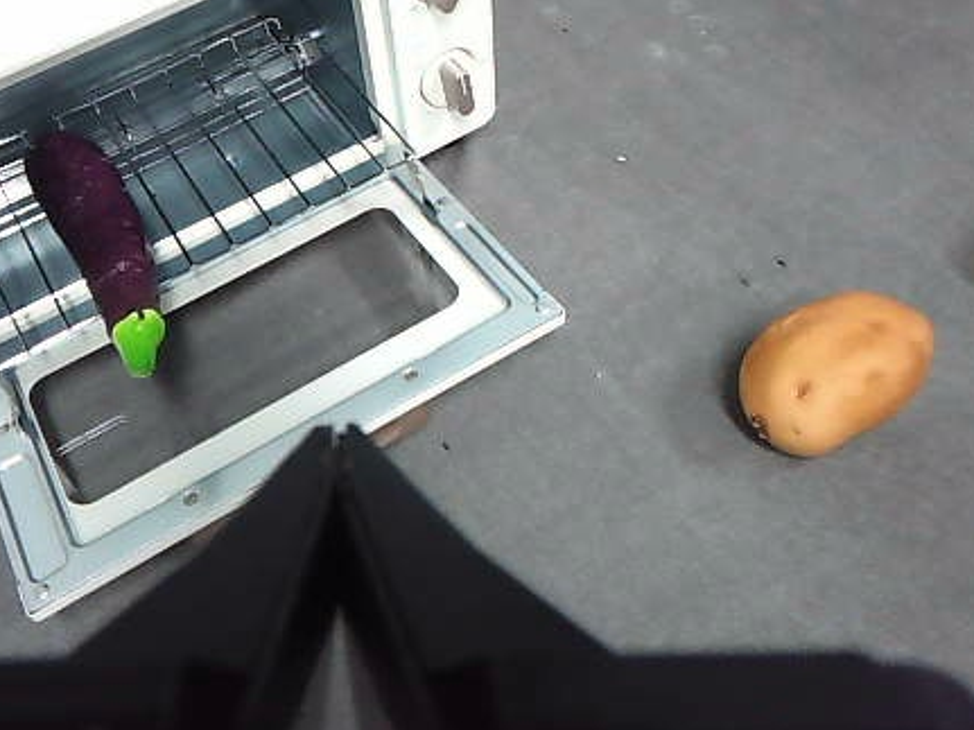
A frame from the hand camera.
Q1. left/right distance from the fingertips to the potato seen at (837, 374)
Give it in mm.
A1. About 222 mm right.

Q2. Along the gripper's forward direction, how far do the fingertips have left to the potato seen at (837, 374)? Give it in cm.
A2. 30.7 cm forward.

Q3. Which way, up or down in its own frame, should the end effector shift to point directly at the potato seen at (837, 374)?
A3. You'd move down.

